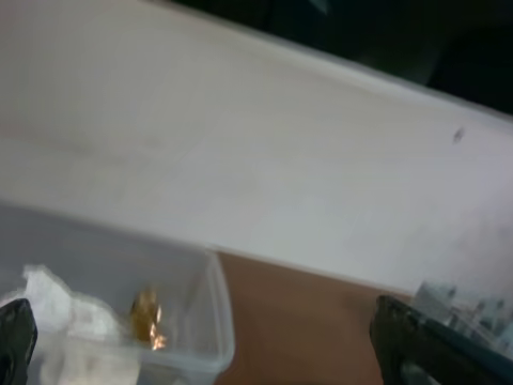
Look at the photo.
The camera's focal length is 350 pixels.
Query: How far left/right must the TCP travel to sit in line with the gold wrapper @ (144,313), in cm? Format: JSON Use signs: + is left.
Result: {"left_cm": 6.7}
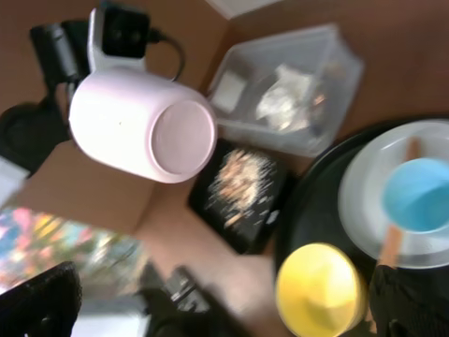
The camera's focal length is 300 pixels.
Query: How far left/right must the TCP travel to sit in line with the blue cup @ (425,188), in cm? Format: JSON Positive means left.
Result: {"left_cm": -20.5}
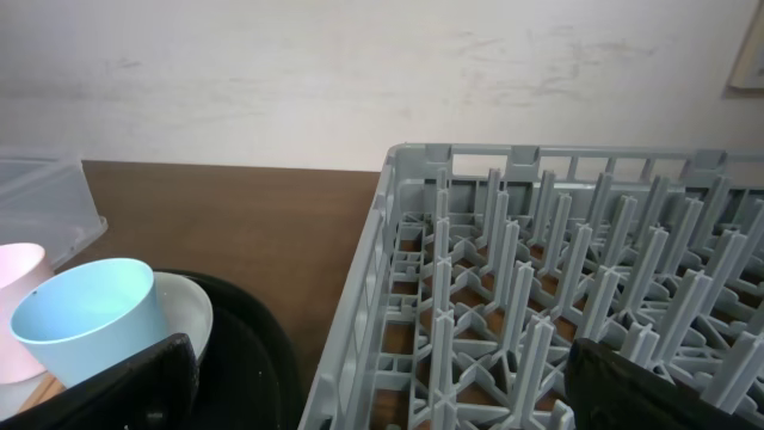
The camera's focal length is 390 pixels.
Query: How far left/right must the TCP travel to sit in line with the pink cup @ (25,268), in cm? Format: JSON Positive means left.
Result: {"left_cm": 26.6}
